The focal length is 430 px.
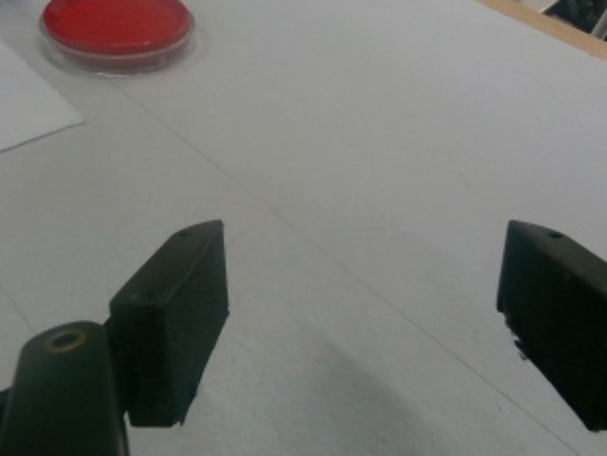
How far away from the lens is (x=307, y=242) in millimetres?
172

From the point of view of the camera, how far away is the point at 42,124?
0.199 metres

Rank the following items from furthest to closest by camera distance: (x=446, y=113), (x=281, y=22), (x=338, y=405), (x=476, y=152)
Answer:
(x=281, y=22) → (x=446, y=113) → (x=476, y=152) → (x=338, y=405)

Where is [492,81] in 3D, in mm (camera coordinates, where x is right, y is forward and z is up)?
(123, 270, 95)

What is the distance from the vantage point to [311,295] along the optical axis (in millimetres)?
157

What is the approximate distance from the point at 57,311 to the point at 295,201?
0.096 meters

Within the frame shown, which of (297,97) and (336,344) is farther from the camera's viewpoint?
(297,97)

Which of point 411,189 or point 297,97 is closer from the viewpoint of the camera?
point 411,189

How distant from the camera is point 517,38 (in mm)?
314

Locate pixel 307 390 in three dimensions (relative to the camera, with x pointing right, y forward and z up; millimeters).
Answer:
(1, 135, -51)

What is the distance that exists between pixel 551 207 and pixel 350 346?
12.9 centimetres

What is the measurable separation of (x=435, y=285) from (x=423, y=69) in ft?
0.539

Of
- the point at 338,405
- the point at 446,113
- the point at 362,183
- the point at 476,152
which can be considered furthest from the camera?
the point at 446,113

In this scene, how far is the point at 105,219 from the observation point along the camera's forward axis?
0.556 ft

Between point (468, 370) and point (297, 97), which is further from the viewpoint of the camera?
point (297, 97)

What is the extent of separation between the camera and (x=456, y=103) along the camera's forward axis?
24.9cm

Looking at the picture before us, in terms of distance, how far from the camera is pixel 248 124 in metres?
0.215

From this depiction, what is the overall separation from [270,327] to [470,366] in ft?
0.233

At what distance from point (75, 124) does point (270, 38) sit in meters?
0.132

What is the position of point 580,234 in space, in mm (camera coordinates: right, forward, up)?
(130, 192, -3)

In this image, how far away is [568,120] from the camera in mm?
252

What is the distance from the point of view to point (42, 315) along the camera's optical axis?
0.142m

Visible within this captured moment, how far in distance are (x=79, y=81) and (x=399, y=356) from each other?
0.204 m
